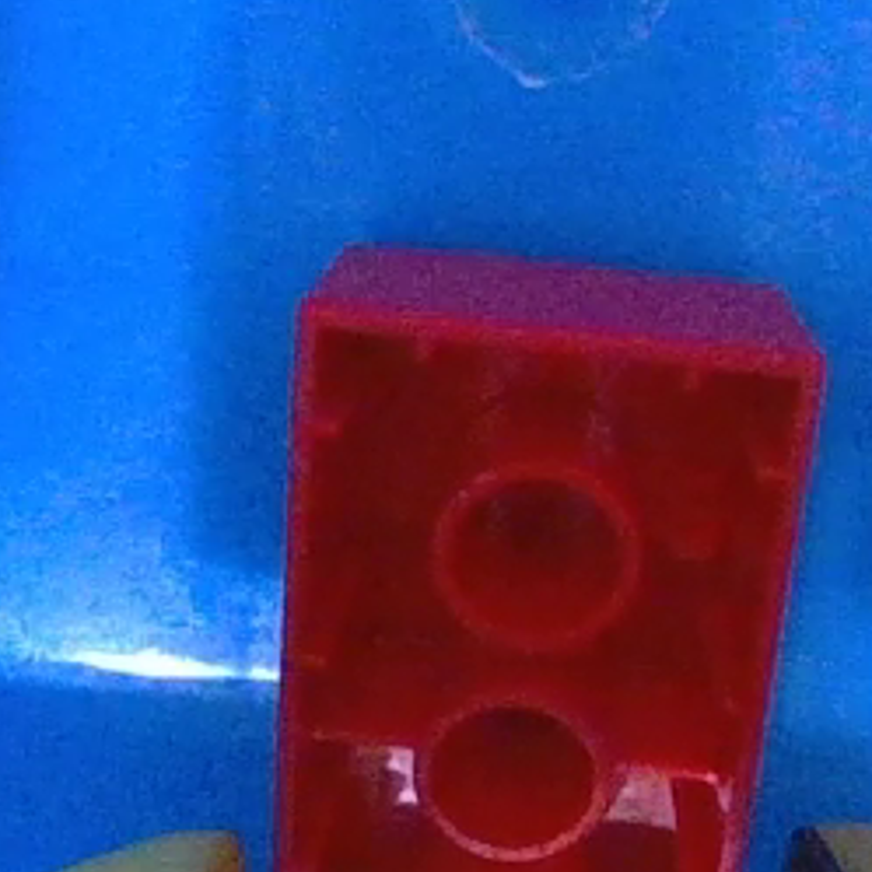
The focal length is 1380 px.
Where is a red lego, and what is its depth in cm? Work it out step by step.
Location: (548, 453)
Edge pixels: (283, 686), (760, 738)
Size in the image = √((760 − 283)² + (738 − 686)²) = 480 px
Physical size ≈ 3.1 cm
Distance from the camera = focal length × physical size / size in the image = 1380 × 3.1 / 480 = 8.9 cm
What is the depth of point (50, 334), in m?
0.11
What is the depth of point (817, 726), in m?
0.11
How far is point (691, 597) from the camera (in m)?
0.09
